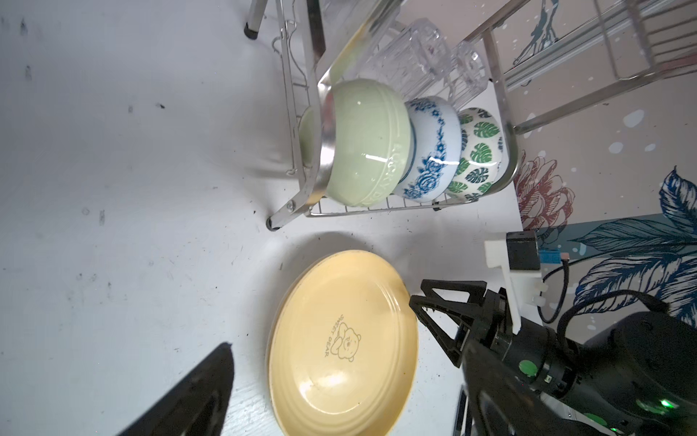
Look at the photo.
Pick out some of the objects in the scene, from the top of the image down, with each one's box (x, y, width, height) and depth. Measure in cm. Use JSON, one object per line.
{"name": "clear glass cup", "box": [360, 18, 93, 83], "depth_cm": 26.8}
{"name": "clear glass cup", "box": [445, 40, 43, 72], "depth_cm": 32.0}
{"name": "light green bowl", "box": [299, 79, 112, 128], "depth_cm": 19.1}
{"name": "blue and white bowl", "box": [393, 97, 68, 106], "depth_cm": 24.7}
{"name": "green leaf pattern bowl", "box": [446, 108, 58, 92], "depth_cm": 29.8}
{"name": "yellow plate", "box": [268, 250, 150, 186], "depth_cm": 29.1}

